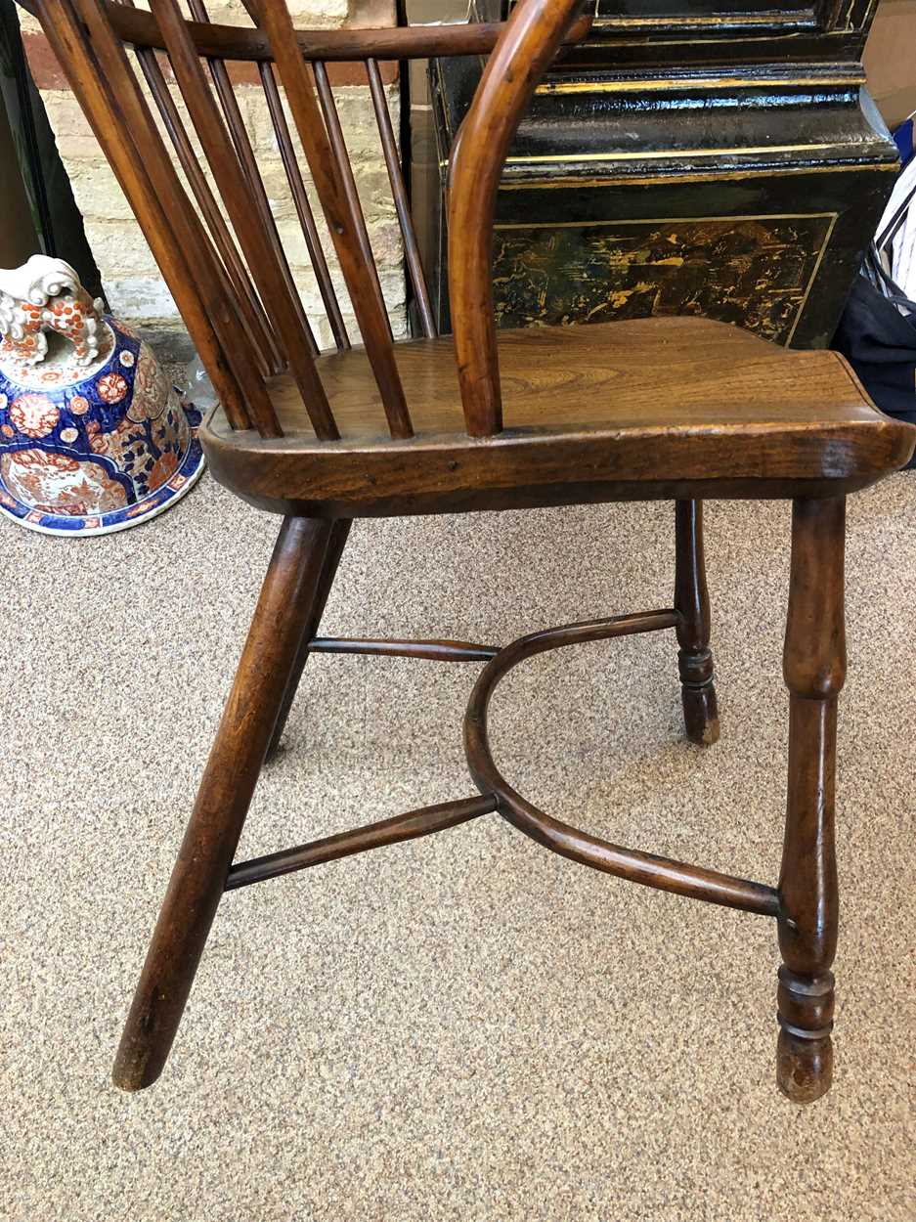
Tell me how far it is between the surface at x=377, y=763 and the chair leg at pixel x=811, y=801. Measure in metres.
Close to 0.500m.

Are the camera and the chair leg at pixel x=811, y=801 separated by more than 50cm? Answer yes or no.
Yes.

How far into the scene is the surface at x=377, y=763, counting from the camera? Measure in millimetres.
Around 1193mm.

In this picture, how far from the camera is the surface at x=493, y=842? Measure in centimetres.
Around 112.0cm.

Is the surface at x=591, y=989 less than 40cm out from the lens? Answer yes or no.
No.

